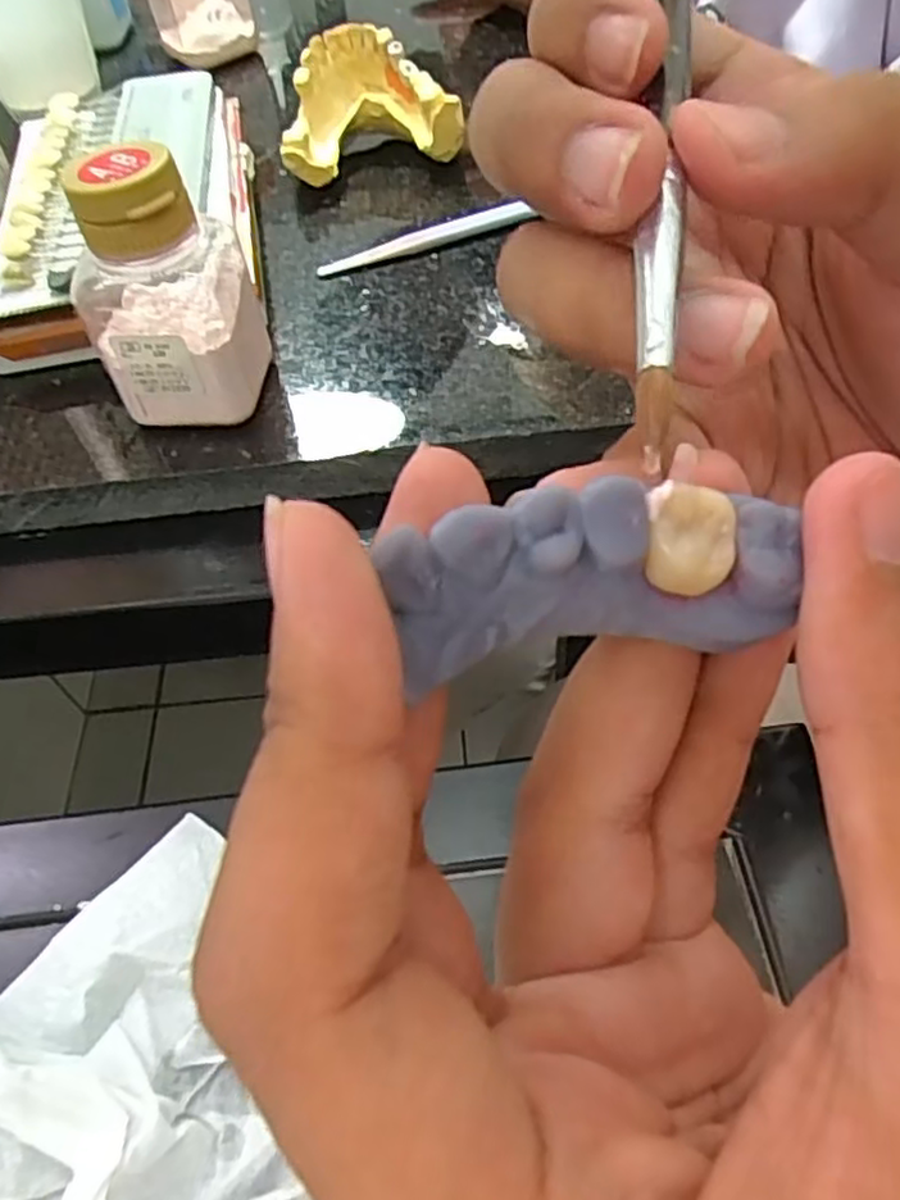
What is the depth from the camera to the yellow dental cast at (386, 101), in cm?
32.8
